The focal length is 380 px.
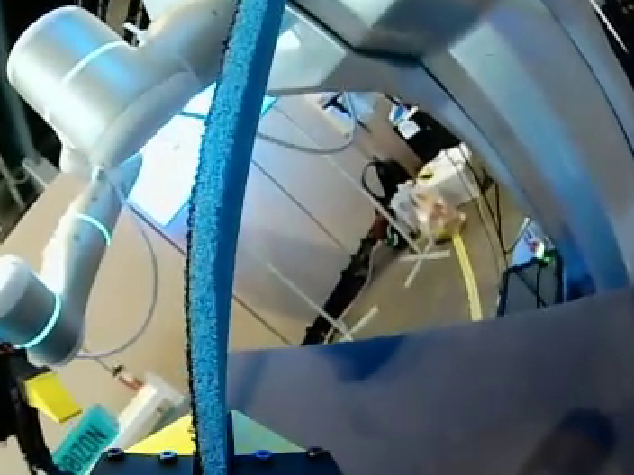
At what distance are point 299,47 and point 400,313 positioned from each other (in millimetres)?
1658

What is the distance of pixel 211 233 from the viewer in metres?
0.061

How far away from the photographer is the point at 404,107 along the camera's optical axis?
243.5cm

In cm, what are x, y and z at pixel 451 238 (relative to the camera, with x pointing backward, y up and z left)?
(-209.5, 0.6, -77.7)

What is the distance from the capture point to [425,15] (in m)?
0.360

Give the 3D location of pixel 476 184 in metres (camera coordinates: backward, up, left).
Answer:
(-2.125, 0.320, -0.966)

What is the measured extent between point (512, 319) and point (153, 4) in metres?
0.649

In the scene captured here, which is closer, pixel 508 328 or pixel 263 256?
pixel 508 328

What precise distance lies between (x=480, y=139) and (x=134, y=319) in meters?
1.960

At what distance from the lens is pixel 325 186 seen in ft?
9.010

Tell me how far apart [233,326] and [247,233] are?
597mm

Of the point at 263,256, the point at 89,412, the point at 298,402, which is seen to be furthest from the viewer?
the point at 263,256

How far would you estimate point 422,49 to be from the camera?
0.473 m

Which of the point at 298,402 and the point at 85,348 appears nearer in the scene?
the point at 298,402

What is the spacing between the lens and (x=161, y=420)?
152.2cm

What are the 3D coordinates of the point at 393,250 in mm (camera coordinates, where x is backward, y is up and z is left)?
(-2579, -85, -528)

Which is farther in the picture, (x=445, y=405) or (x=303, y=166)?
(x=303, y=166)

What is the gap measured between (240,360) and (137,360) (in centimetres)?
137.8

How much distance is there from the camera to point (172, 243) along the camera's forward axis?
2.073 m

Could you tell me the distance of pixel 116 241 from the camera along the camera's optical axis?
1941 millimetres

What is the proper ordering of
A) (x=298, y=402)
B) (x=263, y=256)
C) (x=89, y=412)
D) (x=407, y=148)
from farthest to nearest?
(x=407, y=148) → (x=263, y=256) → (x=89, y=412) → (x=298, y=402)

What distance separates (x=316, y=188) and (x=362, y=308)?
3.028 ft

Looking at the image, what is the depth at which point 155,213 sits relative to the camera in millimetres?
1843
